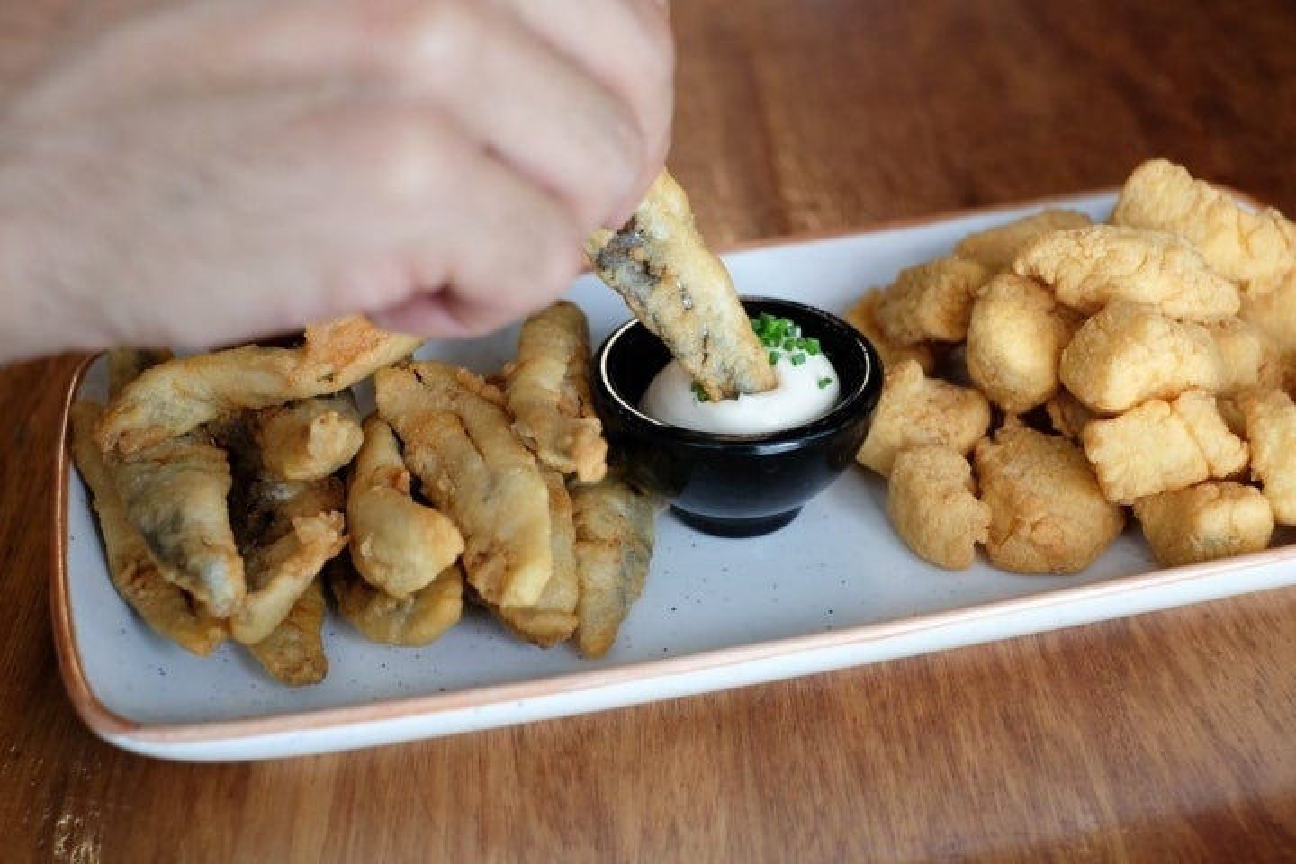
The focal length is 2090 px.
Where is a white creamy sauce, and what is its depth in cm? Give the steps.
Location: (751, 409)
Opposite edges: (639, 407), (839, 393)
Size in pixels = sqrt((839 - 639)^2 + (407 - 393)^2) = 200 px
Physical size ≈ 5.1 cm
Distance = focal length * physical size / size in pixels = 2090 * 5.1 / 200 = 53.3 cm
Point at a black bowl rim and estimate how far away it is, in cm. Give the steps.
Location: (776, 436)
Opposite edges: (603, 389), (881, 382)
Size in pixels = sqrt((881 - 603)^2 + (389 - 382)^2) = 278 px
Physical size ≈ 6.8 cm
Distance = focal length * physical size / size in pixels = 2090 * 6.8 / 278 = 51.1 cm
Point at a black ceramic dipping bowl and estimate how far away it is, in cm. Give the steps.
Location: (728, 459)
Opposite edges: (609, 438), (868, 423)
Size in pixels = sqrt((868 - 609)^2 + (438 - 423)^2) = 259 px
Physical size ≈ 6.5 cm
Distance = focal length * physical size / size in pixels = 2090 * 6.5 / 259 = 52.5 cm
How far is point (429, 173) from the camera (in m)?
0.369
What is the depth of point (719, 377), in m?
0.518
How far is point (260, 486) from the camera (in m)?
0.518
